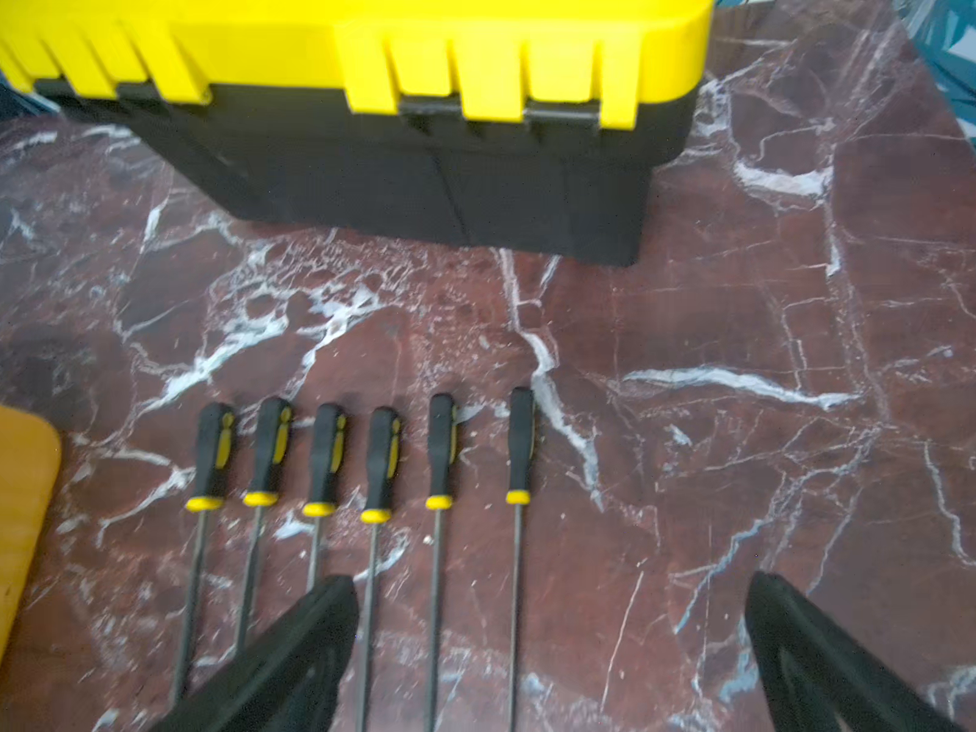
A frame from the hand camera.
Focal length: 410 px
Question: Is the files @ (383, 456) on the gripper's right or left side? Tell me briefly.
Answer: Left.

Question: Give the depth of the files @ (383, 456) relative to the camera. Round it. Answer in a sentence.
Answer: The files @ (383, 456) sit about 24 cm away.

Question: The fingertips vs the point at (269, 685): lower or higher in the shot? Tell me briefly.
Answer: In the shot, the fingertips appear higher than the point at (269, 685).

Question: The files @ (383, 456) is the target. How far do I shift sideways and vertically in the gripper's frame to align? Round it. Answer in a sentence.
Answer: The gripper should go 10 cm to the left and 7 cm down.

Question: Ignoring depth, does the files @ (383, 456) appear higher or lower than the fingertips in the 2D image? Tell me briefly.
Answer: The files @ (383, 456) is higher in the 2D image.

